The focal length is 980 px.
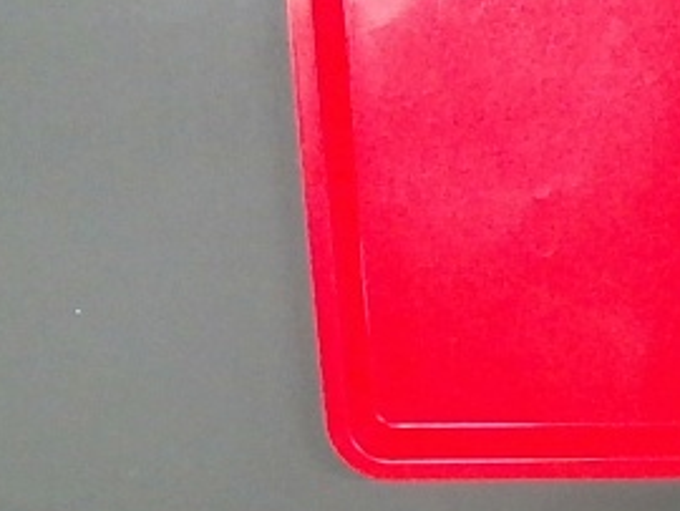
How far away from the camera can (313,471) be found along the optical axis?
0.619 m

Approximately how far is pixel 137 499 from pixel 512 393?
0.836 ft

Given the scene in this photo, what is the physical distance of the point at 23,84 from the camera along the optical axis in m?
0.622

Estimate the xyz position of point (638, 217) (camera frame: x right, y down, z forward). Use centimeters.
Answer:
(17.0, -2.2, 54.0)

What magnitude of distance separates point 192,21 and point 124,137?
0.080 metres

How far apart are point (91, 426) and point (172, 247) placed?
0.431ft

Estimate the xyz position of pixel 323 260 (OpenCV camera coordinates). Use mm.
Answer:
(-8, 3, 570)

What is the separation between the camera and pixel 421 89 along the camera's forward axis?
1.837 ft

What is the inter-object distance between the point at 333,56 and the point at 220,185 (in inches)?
4.11

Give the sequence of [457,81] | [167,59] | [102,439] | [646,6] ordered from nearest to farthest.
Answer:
1. [646,6]
2. [457,81]
3. [167,59]
4. [102,439]

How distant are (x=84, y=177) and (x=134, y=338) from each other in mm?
102

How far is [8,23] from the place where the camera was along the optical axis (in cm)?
61.8

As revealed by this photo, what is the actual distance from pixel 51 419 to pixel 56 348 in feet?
0.156

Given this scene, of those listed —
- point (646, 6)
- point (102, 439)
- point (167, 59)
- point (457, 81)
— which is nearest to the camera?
point (646, 6)

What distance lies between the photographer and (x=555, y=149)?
0.546m

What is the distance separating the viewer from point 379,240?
581 mm

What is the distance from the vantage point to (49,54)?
2.016 ft

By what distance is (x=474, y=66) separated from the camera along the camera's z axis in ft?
1.803

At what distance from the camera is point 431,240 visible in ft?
1.881

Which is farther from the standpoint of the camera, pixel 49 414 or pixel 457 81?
pixel 49 414

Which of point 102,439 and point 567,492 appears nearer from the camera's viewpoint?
point 567,492

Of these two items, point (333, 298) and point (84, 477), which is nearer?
point (333, 298)

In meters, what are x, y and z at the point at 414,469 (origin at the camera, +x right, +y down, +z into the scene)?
(0.044, 0.126, 0.573)
